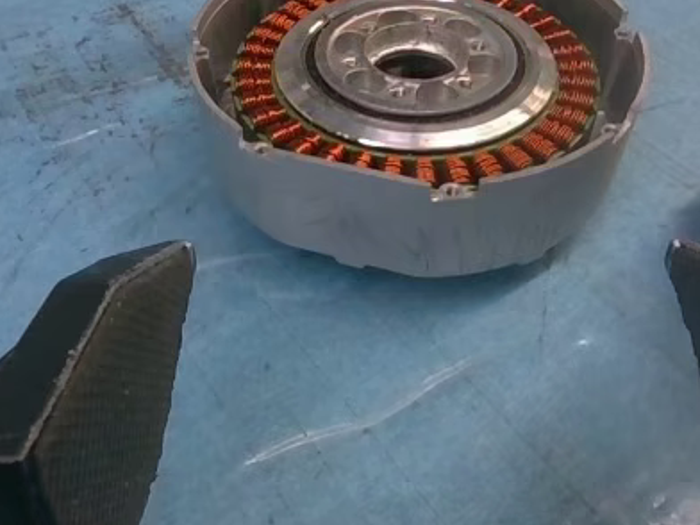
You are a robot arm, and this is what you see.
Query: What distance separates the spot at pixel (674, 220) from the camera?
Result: 0.158 metres.
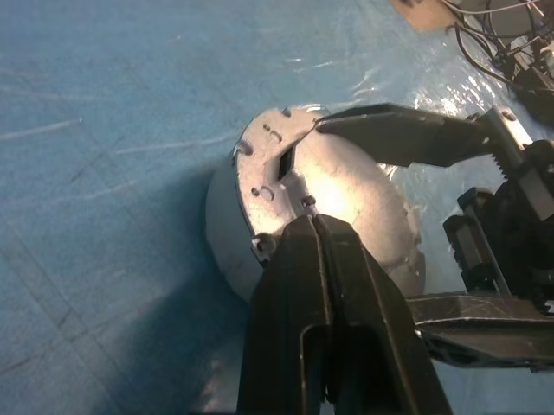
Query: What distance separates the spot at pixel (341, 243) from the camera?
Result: 0.079 metres.
